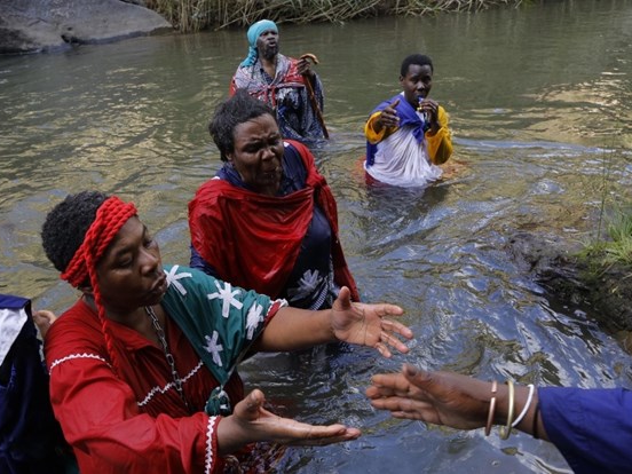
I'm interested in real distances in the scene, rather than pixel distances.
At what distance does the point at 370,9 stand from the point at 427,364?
14604mm

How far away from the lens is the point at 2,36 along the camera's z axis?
1425cm

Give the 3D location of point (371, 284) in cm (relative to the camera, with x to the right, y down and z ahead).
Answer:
(36, 31, 450)

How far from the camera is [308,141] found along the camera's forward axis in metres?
7.07

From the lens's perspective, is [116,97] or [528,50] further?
[528,50]

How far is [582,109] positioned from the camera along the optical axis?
323 inches

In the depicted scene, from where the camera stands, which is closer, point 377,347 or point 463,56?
point 377,347

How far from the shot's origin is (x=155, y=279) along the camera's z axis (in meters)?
1.96

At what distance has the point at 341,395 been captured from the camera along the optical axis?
3393mm

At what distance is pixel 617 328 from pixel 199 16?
46.0ft

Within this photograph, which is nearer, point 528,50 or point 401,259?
point 401,259

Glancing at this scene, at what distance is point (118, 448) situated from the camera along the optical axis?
1.66 metres

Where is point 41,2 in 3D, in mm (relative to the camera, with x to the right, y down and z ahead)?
(-6202, -5301, 15196)

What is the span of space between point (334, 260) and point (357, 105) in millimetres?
5738

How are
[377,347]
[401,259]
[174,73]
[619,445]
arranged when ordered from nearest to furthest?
1. [619,445]
2. [377,347]
3. [401,259]
4. [174,73]

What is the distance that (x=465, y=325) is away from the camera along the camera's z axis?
3890mm

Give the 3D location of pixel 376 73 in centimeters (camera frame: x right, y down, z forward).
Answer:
(93, -254, 1077)

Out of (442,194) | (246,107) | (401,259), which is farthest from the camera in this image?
(442,194)

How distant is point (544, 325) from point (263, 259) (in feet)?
5.44

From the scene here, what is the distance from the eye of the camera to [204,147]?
7427 mm

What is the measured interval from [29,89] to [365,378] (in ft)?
29.9

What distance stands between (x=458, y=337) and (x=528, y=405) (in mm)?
2084

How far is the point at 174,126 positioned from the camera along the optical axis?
8229 mm
